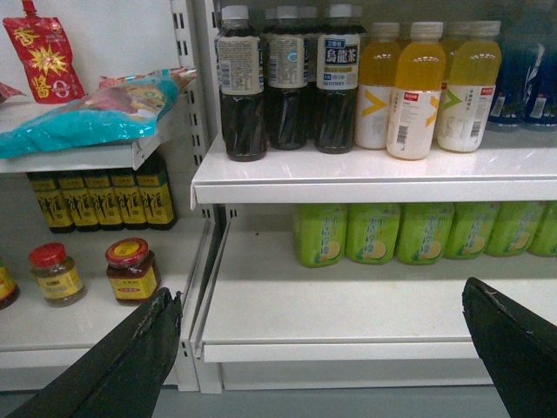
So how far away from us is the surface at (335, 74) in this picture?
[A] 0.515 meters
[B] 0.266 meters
A
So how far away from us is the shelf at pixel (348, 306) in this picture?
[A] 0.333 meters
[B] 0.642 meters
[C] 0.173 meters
B
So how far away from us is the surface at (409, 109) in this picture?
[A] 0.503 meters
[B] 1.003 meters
A
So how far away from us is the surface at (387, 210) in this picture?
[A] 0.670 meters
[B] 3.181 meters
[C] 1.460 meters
A
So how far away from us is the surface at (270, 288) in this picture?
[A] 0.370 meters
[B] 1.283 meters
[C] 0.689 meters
C
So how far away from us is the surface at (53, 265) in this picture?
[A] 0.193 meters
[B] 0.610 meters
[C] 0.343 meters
B
